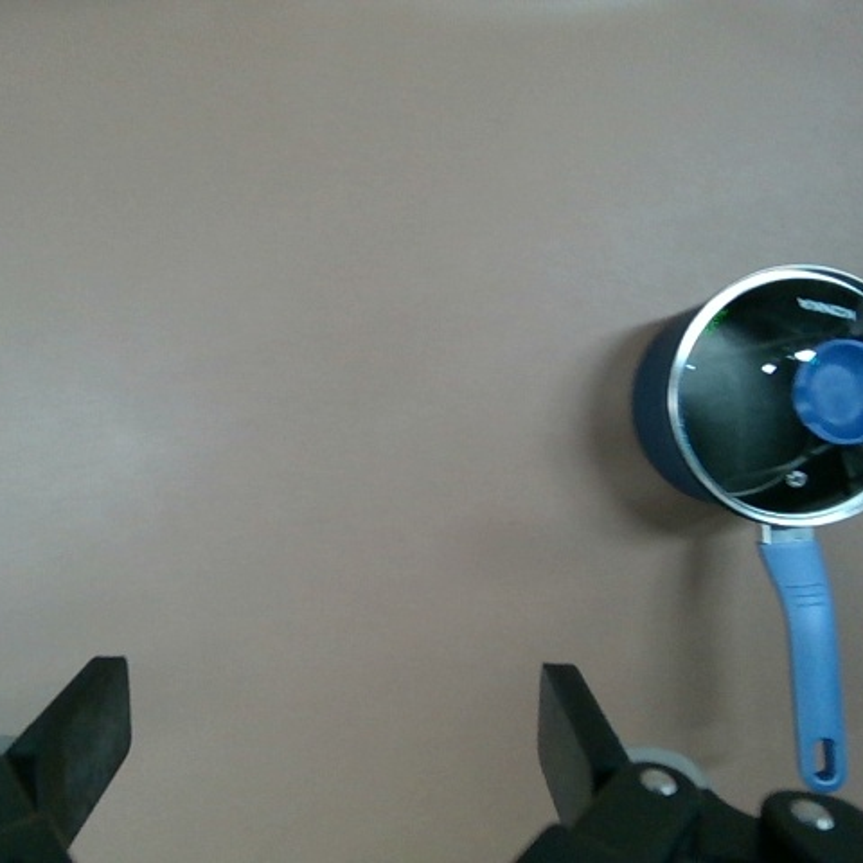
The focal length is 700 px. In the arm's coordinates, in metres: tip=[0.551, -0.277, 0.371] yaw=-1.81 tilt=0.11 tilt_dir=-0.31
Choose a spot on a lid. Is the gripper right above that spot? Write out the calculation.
Lid: pixel (799, 378)
Going straight down, the gripper lands at: (364, 528)
Offset right in the image ≈ 0.259 m
Offset up in the image ≈ 0.097 m
Image right, in the arm's axes = (cos(yaw), sin(yaw)) = (cos(-1.81), sin(-1.81)) = (-0.237, -0.972)
Image up, in the arm's axes = (-sin(yaw), cos(yaw)) = (0.972, -0.237)
Move = offset right × image right + offset up × image up = 0.259 × (-0.237, -0.972) + 0.097 × (0.972, -0.237) = (0.033, -0.275) m
Goal = tip + move = (0.551, -0.277) + (0.033, -0.275) = (0.584, -0.552) m
Distance to move = √(0.033² + (-0.275)²) = 0.277 m
Lined up (within 0.02 m)? 0.277 ≥ 0.02, so no
